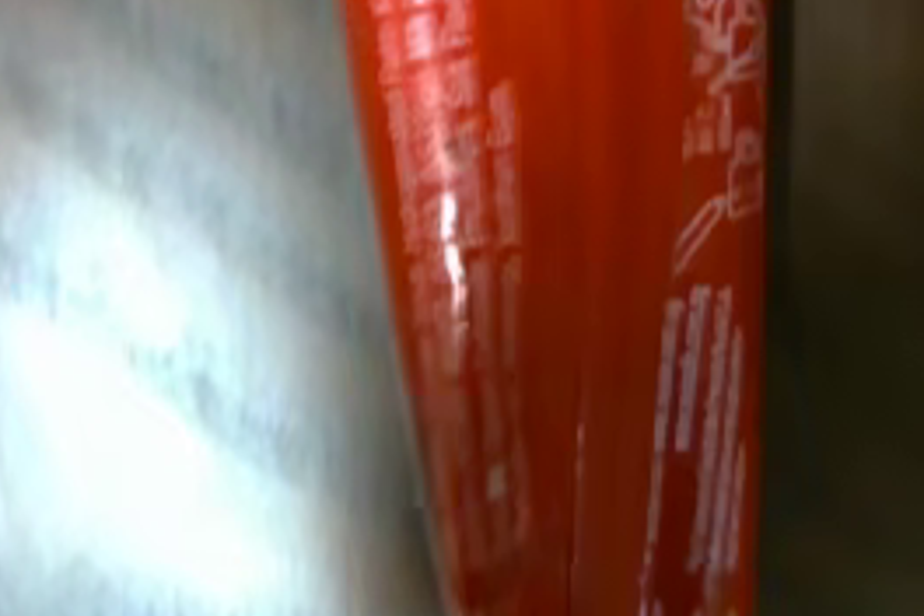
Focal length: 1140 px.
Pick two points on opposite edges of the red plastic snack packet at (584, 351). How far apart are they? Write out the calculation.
Actual size ≈ 2.5 cm
Opposite edges: (400, 351), (757, 351)
Apparent size = 757 − 400 = 357 px
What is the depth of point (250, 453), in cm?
8.9
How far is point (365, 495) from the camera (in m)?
0.091
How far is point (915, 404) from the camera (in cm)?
8.9
